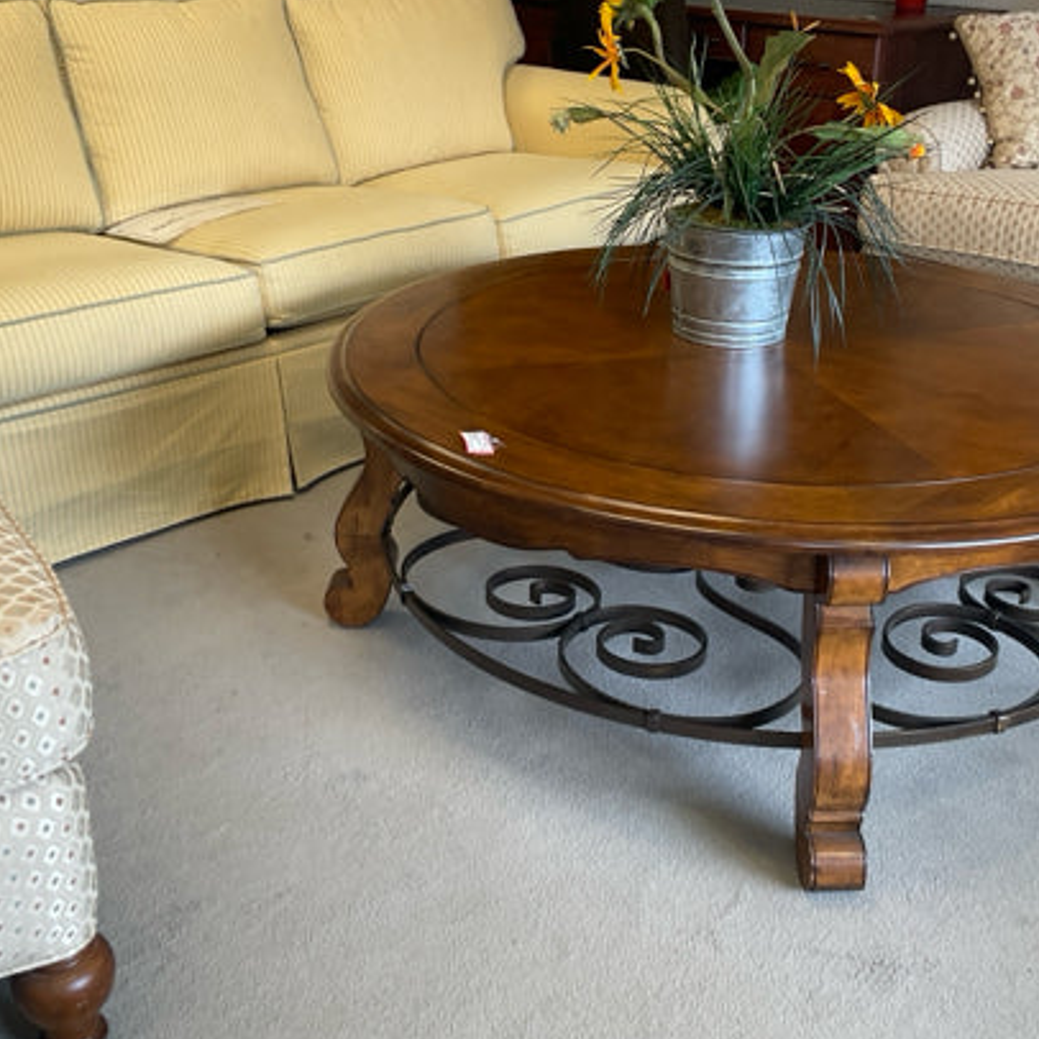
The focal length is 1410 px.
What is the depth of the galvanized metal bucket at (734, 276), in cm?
189.6
